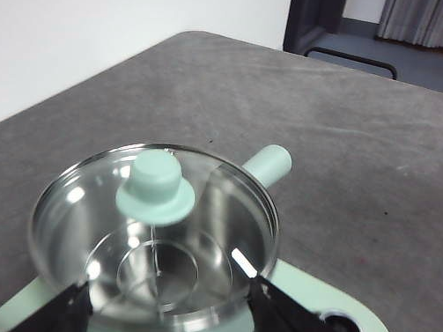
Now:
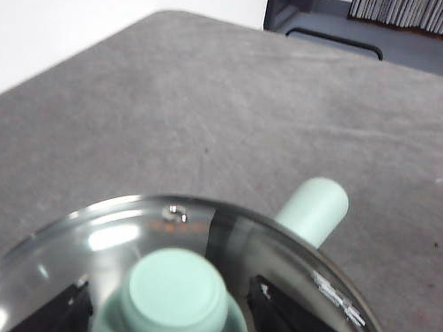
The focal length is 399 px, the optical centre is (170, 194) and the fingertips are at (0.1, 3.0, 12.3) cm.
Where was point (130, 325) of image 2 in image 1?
[134, 180]
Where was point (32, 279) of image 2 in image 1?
[93, 183]
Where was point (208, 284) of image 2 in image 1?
[173, 164]
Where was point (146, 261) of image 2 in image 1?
[144, 153]
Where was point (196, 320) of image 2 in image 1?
[164, 173]
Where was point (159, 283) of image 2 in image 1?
[149, 162]
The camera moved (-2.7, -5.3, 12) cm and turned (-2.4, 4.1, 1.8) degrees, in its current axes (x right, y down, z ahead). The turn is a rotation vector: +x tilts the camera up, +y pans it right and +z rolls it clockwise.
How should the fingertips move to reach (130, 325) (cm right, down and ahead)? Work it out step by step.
Same point in image 1: (134, 180)
Lens distortion: small
With the camera's turn undone = (134, 180) rotated by (2.4, -4.1, -1.8) degrees = (104, 165)
Shift in y = 165 − 325 = -160 px
Pixels from centre = 165 − 194 = -29 px
Depth = (focal length × move down − pixels from centre × move ahead) ÷ shift = (399 × (-5.3) − (-29) × 12) ÷ (-160) = (-2114.7 − (-348)) ÷ (-160) = -1766.7 ÷ (-160) = 11.0 cm
Right of the camera = (x − centre x) × depth ÷ focal length = (130 − 170) × 11.0 ÷ 399 = -1.1 cm
Down from the camera = (y − centre y) × depth ÷ focal length = (325 − 194) × 11.0 ÷ 399 = 3.6 cm
Offset = (right, down, depth) − fingertips = (-1.1, 3.6, 11.0) − (0.1, 3.0, 12.3) = (-1.2, 0.6, -1.3) cm
Would closing now pinch that exact spot? yes
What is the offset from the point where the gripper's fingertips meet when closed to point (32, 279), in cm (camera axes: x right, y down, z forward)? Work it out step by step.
Same point in image 1: (93, 183)
Lens distortion: small
With the camera's turn undone = (93, 183) rotated by (2.4, -4.1, -1.8) degrees = (62, 169)
Shift in y = 169 − 279 = -110 px
Pixels from centre = 169 − 194 = -25 px
Depth = (focal length × move down − pixels from centre × move ahead) ÷ shift = (399 × (-5.3) − (-25) × 12) ÷ (-110) = (-2114.7 − (-300)) ÷ (-110) = -1814.7 ÷ (-110) = 16.5 cm
Right of the camera = (x − centre x) × depth ÷ focal length = (32 − 170) × 16.5 ÷ 399 = -5.7 cm
Down from the camera = (y − centre y) × depth ÷ focal length = (279 − 194) × 16.5 ÷ 399 = 3.5 cm
Offset = (right, down, depth) − fingertips = (-5.7, 3.5, 16.5) − (0.1, 3.0, 12.3) = (-5.8, 0.5, 4.2) cm
Would closing now pinch that exact spot? no
